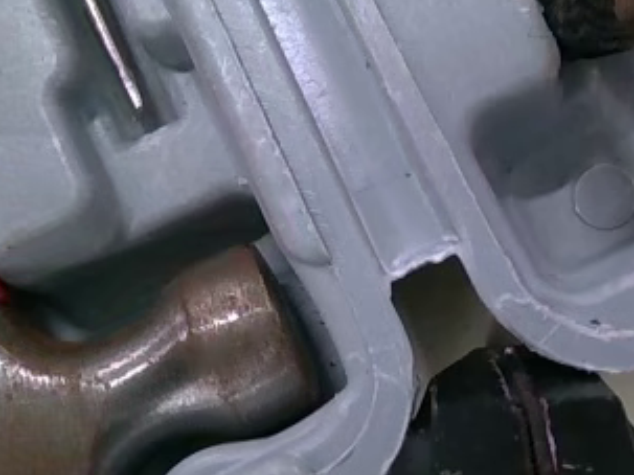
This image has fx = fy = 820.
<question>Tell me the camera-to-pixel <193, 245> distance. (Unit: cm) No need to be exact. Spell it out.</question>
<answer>nine centimetres</answer>
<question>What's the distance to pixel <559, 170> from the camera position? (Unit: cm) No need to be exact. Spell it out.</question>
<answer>ten centimetres</answer>
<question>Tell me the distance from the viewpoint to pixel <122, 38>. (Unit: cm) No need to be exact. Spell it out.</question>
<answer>ten centimetres</answer>
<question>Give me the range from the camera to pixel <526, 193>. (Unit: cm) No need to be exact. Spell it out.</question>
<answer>ten centimetres</answer>
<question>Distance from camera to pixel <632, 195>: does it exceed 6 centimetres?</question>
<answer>yes</answer>
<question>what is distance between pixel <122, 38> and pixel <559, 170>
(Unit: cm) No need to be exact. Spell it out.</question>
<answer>five centimetres</answer>
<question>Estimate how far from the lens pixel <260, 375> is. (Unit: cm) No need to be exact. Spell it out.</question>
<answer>eight centimetres</answer>
